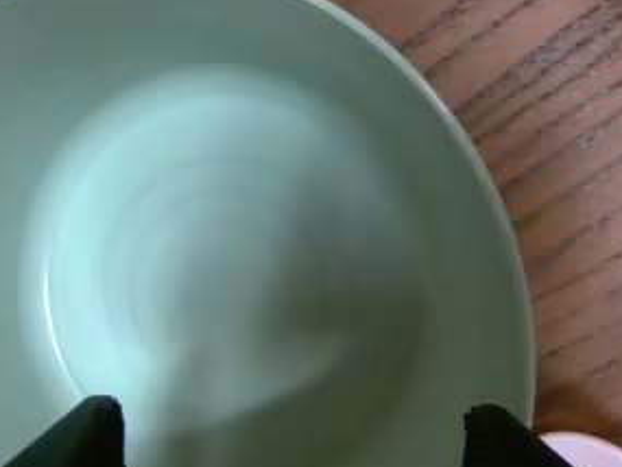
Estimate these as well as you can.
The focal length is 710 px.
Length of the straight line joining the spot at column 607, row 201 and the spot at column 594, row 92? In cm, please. 2.1 cm
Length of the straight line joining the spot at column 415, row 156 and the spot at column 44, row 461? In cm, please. 8.6 cm
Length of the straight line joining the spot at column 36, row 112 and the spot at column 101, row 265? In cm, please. 3.7 cm
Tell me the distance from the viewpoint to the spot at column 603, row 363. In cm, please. 13.9 cm
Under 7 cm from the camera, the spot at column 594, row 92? No
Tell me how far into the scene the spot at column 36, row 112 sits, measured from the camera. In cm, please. 14.4 cm
